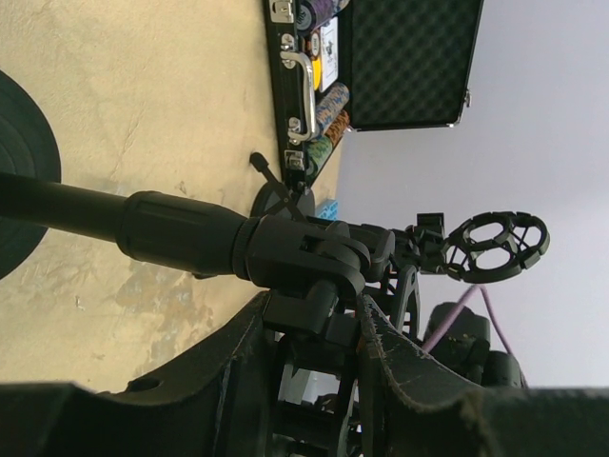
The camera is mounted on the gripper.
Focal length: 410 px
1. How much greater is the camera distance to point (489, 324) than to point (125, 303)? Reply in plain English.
The depth of point (489, 324) exceeds that of point (125, 303) by 11.1cm.
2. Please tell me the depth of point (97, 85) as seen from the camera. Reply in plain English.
Point (97, 85) lies at roughly 26.7cm from the camera.
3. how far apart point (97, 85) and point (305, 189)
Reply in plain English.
Point (97, 85) and point (305, 189) sit about 34.0cm from each other.
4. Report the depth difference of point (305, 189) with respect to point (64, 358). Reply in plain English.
The distance from the camera to point (305, 189) exceeds that to point (64, 358) by 29.8cm.
